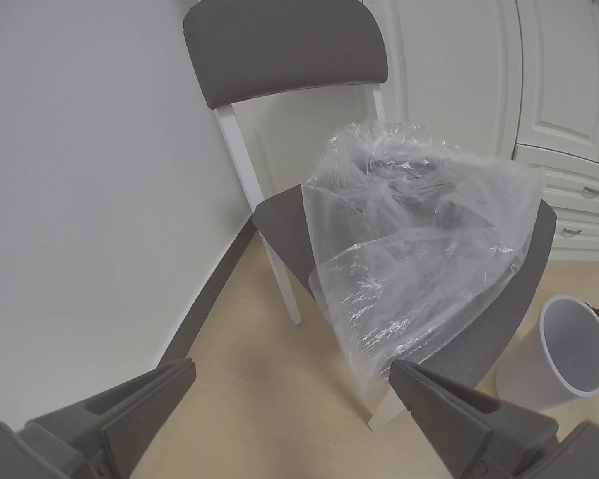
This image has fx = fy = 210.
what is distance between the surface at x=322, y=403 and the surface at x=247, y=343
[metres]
0.295 m.
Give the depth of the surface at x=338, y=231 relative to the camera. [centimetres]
17.7 cm.
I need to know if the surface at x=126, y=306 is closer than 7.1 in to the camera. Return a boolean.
False
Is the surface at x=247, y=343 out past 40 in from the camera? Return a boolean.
False
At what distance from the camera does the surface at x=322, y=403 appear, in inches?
17.4 in.
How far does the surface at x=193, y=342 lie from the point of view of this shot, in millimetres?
647 mm.
